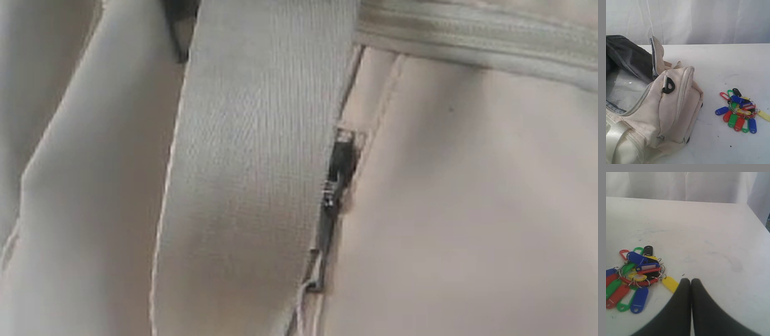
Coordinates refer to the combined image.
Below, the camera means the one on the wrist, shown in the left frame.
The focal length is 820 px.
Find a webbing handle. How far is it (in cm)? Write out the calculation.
Pixel: (253, 146)
Endpoints: (169, 162), (321, 196)
Size in pixels = √((321 - 169)² + (196 - 162)²) = 156 px
Actual size ≈ 3.7 cm
Depth = focal length × actual size / size in pixels = 820 × 3.7 / 156 = 19.4 cm
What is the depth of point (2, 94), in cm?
22.4
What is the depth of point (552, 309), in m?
0.185
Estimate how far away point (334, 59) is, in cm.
19.7
